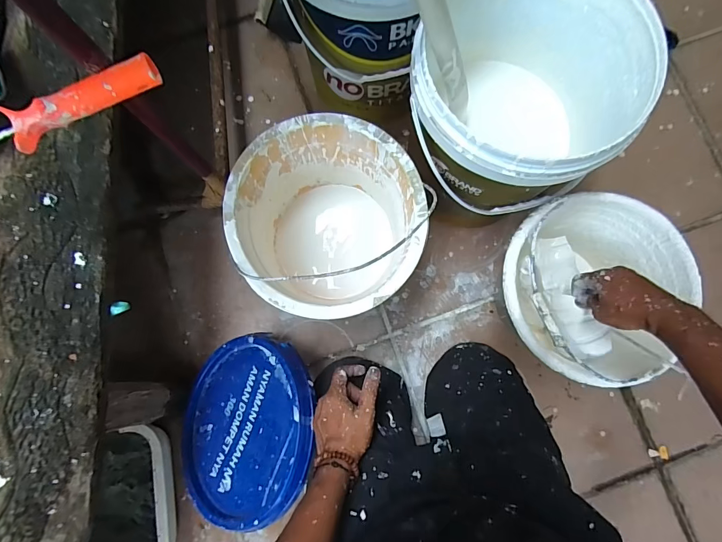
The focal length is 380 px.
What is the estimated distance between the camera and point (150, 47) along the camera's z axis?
0.84 meters

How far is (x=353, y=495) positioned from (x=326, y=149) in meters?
0.52

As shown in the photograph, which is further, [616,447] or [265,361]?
[616,447]

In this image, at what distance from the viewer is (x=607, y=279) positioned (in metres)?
0.51

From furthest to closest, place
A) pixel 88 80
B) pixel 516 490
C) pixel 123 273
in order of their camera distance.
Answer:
pixel 123 273 → pixel 516 490 → pixel 88 80

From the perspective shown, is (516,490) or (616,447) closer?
(516,490)

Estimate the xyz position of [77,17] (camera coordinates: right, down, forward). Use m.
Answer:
(-0.392, -0.351, 0.524)

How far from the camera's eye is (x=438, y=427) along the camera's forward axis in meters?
0.58

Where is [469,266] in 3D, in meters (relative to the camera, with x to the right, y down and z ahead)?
(0.226, -0.009, 0.788)

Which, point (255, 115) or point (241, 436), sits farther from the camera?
point (255, 115)

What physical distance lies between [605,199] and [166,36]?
0.97 m

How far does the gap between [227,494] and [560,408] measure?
0.63 m

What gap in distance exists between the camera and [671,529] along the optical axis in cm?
70.8

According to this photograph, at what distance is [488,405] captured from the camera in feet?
1.85

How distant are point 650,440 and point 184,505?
904mm

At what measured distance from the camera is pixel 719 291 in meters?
0.80

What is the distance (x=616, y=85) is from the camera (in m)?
0.54

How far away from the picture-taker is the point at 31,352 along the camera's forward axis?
0.46 m

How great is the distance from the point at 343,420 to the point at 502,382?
0.859ft

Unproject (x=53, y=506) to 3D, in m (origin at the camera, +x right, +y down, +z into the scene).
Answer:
(-0.359, 0.275, 0.442)

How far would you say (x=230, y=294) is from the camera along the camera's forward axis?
0.79 meters

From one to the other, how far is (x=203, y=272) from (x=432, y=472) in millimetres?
586

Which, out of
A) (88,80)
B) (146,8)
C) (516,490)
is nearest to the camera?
(88,80)
